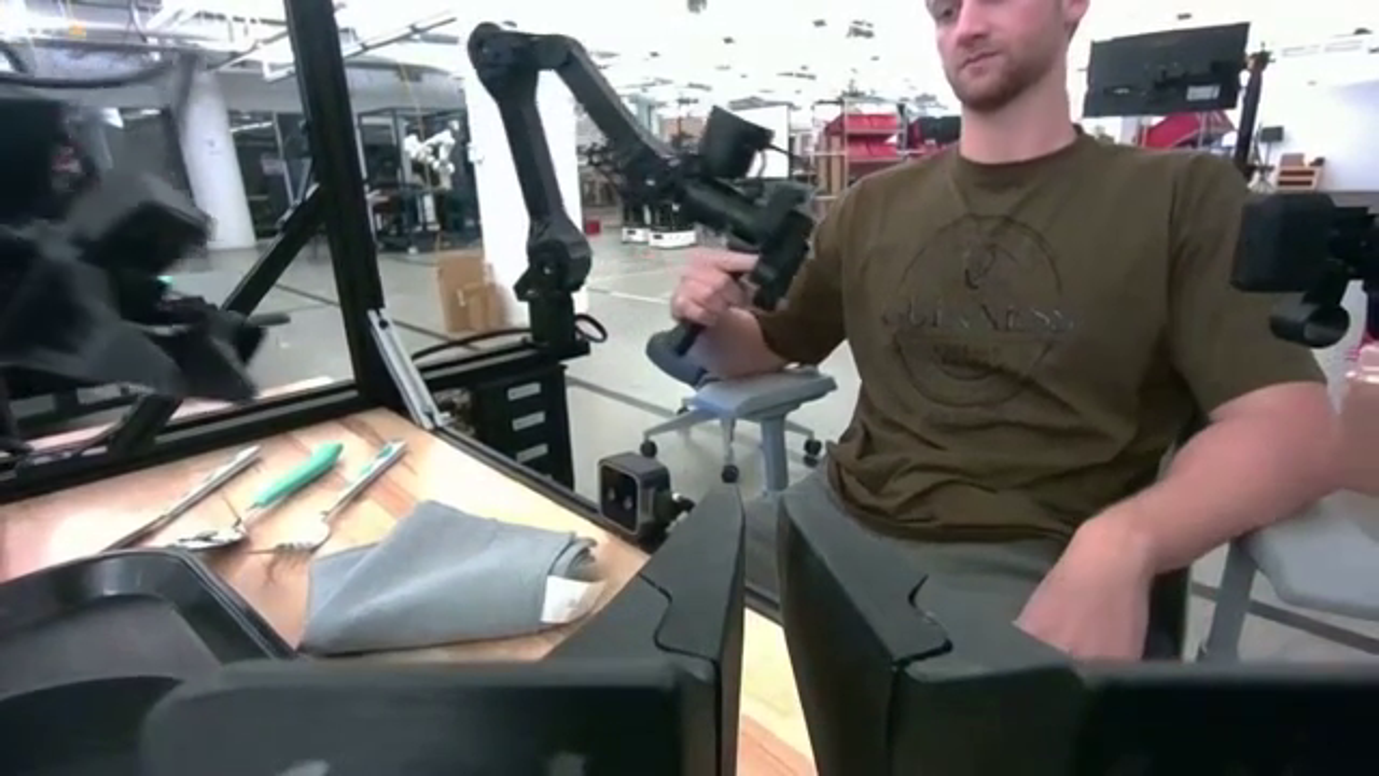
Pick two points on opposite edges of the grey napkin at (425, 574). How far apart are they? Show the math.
Real size ≈ 16.9 cm
Edge pixels: (310, 584), (594, 561)
Apparent size = √((594 - 310)² + (584 - 561)²) = 285 px
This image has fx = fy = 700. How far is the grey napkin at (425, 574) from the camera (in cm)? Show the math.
Depth = focal length · real size / apparent size = 700 · 16.9 / 285 = 41.5 cm
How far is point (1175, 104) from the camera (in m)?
2.45
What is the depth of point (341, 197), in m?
0.71
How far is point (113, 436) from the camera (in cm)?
62.7
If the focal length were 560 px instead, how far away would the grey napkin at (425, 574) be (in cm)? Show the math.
Depth = focal length · real size / apparent size = 560 · 16.9 / 285 = 33.2 cm
